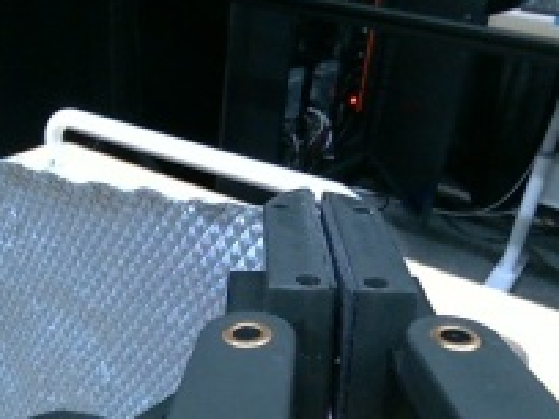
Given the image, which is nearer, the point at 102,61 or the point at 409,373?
the point at 409,373

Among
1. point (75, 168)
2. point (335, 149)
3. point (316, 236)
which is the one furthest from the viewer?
point (335, 149)

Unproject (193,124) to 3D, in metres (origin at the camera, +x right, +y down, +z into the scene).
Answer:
(-0.240, -0.235, 1.651)

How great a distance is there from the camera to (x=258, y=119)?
1.653m

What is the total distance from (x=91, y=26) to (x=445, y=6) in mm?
933

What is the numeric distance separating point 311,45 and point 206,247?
1.834 meters

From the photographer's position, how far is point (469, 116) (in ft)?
6.550

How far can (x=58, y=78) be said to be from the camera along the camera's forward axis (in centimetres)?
151.9

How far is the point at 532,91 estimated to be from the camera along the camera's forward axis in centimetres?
186.4

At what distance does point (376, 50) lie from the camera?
2061 mm

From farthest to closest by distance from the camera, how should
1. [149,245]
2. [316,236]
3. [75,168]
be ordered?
[75,168] > [149,245] > [316,236]

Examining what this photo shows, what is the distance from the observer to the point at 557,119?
1490mm

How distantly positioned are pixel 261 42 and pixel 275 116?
22.4 cm

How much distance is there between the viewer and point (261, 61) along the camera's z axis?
157.5 centimetres

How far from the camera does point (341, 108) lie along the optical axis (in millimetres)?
2075

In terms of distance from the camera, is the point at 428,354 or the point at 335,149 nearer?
the point at 428,354

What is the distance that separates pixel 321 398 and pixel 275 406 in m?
0.026

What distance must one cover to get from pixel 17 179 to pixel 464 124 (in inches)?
78.86

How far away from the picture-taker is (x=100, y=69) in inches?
60.07

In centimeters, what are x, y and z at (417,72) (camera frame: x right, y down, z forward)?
(40.9, -40.5, 177.9)

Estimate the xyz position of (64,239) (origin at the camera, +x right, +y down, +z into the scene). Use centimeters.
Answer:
(-5.3, 0.7, 14.4)

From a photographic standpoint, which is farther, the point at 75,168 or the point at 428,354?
the point at 75,168

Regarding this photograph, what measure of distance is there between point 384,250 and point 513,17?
49.12 inches
